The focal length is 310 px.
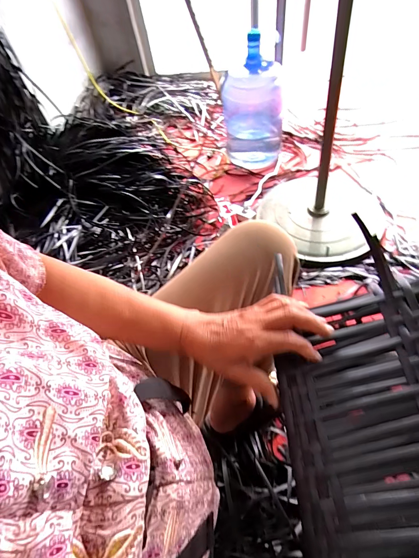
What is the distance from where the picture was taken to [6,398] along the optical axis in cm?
16.7

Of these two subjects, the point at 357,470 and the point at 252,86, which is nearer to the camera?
the point at 357,470

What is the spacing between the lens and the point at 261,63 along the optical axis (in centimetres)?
121.5

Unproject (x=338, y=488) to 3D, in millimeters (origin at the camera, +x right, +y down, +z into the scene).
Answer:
(117, 191, 283)

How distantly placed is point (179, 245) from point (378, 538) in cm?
96.9

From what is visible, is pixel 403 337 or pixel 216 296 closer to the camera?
pixel 403 337

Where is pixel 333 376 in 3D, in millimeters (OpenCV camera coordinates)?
(135, 106, 340)

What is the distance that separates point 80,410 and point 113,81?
237.3cm

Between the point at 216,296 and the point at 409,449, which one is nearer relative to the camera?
the point at 409,449

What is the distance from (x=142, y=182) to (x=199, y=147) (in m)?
0.470

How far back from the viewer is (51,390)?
19.7 centimetres

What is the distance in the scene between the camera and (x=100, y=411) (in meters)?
0.219

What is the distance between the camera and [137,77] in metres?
2.082

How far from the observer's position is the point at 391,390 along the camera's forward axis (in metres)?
0.307

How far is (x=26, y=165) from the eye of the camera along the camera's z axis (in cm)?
121.8

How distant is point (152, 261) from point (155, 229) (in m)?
0.151

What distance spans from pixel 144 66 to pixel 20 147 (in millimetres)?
1501

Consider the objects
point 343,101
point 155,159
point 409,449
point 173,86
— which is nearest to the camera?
point 409,449

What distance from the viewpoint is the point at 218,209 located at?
1.223 m

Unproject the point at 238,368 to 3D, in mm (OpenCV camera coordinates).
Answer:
(32, 101, 354)

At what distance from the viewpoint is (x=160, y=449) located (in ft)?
0.929

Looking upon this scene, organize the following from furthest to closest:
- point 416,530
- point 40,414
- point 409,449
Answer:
point 409,449 → point 416,530 → point 40,414

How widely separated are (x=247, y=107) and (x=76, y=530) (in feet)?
4.786
